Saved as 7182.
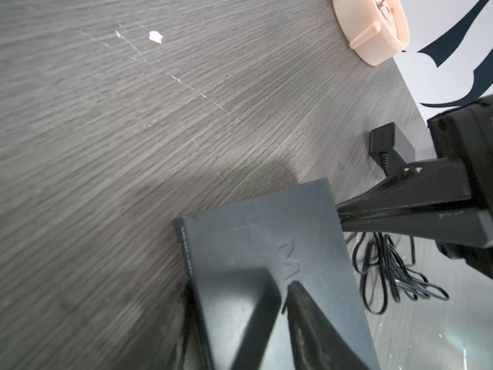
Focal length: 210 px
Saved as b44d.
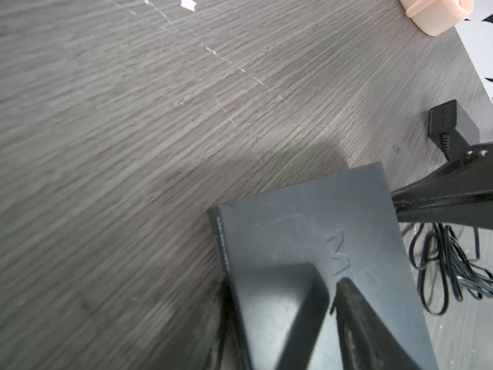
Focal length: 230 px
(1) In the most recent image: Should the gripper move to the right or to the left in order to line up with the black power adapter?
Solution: Right
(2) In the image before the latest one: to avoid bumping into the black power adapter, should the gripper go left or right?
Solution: Left
